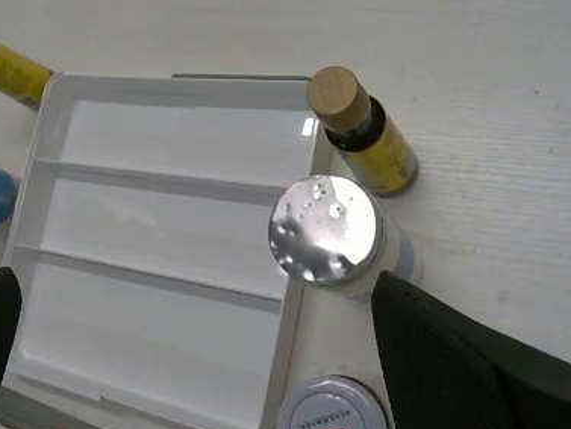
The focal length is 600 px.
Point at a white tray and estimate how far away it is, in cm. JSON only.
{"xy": [161, 311], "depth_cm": 49.4}
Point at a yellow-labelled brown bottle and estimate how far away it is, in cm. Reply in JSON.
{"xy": [362, 132], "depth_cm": 33.3}
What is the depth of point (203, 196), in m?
0.50
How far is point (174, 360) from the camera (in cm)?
47.9
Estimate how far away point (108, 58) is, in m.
0.58
